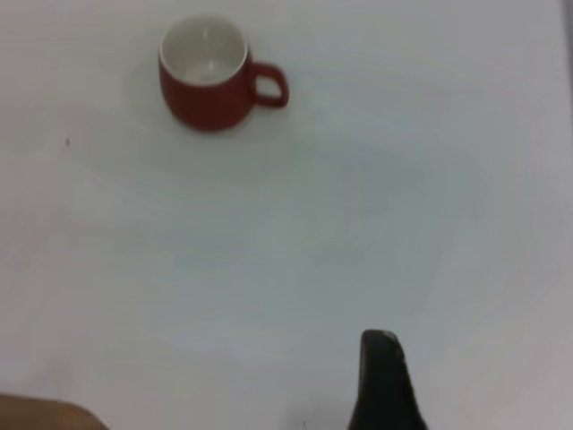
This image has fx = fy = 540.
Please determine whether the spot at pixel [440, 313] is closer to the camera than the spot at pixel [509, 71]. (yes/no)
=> yes
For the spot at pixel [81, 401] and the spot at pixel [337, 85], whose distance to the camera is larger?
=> the spot at pixel [337, 85]
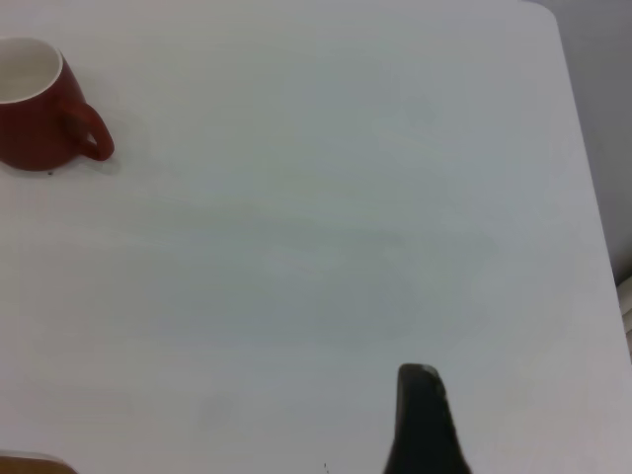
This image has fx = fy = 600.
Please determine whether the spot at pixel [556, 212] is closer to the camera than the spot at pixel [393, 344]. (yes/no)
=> no
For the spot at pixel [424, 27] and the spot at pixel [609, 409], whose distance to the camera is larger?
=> the spot at pixel [424, 27]
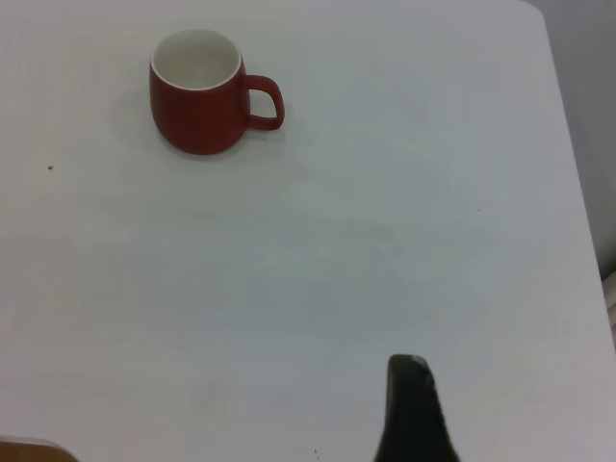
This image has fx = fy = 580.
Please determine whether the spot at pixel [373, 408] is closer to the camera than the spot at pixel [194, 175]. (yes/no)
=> yes
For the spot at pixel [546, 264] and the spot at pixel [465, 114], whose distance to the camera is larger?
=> the spot at pixel [465, 114]
